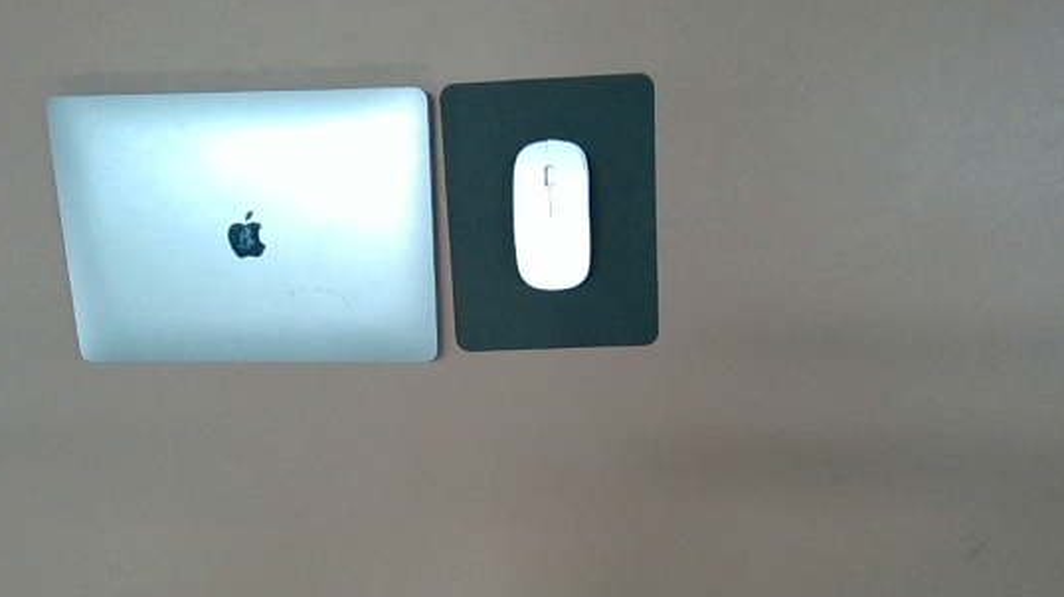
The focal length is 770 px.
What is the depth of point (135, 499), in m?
0.661
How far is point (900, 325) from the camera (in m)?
0.605
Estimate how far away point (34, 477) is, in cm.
66.0
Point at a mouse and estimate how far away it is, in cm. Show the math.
Pixel: (550, 169)
Edges: (551, 139), (551, 289)
Span in pixels = 289 - 139 = 150 px
Physical span ≈ 11.2 cm
Depth = focal length × physical span / span in pixels = 770 × 11.2 / 150 = 57.5 cm
